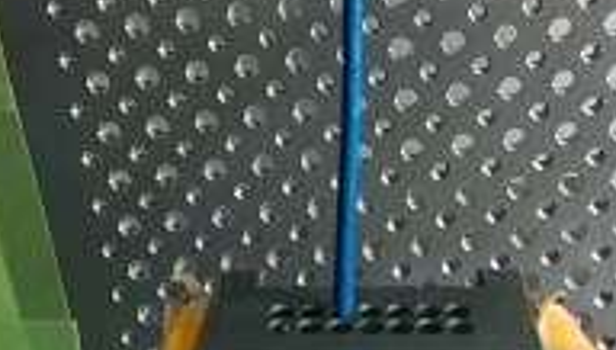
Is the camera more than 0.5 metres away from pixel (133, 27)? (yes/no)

No

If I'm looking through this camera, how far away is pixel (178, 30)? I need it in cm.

Roughly 37.7 centimetres

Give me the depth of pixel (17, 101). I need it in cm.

Roughly 39.3 centimetres

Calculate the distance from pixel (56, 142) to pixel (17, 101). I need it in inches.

Roughly 0.9 inches

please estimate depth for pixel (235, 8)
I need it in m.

Roughly 0.373 metres

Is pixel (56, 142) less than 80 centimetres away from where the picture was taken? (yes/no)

Yes

